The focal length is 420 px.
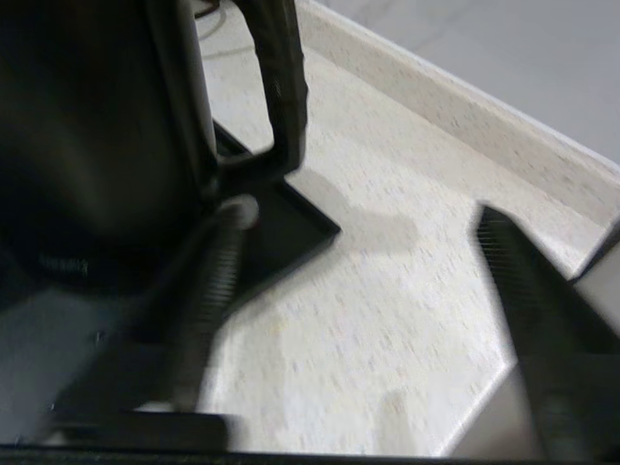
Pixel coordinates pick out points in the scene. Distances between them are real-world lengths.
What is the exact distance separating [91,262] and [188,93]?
4.32 inches

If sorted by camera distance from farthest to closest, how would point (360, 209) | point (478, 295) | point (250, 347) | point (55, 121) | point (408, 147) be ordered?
point (408, 147) > point (360, 209) > point (478, 295) > point (250, 347) > point (55, 121)

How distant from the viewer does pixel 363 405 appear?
0.231 meters

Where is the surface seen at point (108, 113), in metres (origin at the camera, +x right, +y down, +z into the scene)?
(-0.086, -0.050, 0.180)

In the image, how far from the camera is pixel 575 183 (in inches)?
13.05

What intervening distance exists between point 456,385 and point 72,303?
23.8 centimetres

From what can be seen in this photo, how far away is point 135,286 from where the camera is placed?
257 mm

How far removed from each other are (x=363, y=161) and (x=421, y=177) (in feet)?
0.176

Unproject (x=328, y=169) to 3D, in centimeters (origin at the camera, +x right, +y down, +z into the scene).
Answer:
(1.6, -5.4, 36.3)

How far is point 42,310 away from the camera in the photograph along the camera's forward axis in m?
0.252

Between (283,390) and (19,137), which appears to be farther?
(283,390)

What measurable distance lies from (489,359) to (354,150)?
0.213 meters

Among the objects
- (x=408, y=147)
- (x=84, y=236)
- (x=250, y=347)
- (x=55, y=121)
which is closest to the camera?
(x=55, y=121)

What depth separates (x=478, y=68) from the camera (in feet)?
1.203

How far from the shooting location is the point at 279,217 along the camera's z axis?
12.10 inches

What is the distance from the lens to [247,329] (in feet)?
0.843

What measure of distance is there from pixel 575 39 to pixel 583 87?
35 mm

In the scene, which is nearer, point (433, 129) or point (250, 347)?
point (250, 347)

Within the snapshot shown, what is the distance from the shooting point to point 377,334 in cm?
26.1

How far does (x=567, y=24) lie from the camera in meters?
0.290

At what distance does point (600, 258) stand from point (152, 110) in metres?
0.377

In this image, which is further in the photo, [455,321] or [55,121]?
[455,321]

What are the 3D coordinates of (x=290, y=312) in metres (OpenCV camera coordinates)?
(-0.013, 0.052, 0.267)
